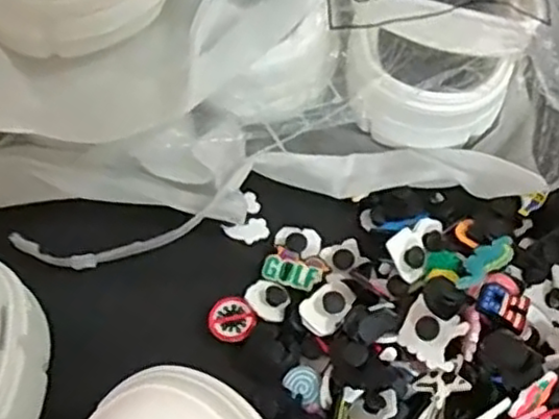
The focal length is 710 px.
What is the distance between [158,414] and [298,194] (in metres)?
0.18

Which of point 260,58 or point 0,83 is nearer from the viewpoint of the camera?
point 0,83

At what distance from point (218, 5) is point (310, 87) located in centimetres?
7.5

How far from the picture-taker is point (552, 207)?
15.47 inches

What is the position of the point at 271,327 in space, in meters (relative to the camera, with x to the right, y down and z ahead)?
(-0.004, 0.061, 0.360)

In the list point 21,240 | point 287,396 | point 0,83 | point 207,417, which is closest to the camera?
point 207,417

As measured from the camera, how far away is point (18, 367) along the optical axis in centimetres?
31.5

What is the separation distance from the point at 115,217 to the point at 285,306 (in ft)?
0.36

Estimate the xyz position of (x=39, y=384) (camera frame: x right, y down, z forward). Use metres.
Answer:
(-0.113, 0.082, 0.333)

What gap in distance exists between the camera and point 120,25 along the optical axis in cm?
32.9

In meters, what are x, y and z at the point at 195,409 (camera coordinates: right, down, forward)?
(-0.032, 0.076, 0.267)

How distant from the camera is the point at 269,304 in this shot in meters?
0.37

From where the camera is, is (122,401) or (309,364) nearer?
(122,401)

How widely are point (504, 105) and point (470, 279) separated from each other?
0.12 metres

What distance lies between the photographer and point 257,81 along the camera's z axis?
0.37 meters

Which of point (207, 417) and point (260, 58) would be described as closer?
point (207, 417)

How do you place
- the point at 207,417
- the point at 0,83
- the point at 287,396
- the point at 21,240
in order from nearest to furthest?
1. the point at 207,417
2. the point at 0,83
3. the point at 287,396
4. the point at 21,240

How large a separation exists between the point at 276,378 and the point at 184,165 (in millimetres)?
118

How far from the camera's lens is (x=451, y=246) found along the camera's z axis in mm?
378

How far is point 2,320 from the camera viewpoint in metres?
0.31

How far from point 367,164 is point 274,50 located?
0.08 meters

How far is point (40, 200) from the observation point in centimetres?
39.6

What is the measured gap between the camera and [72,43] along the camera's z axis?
32.3 centimetres
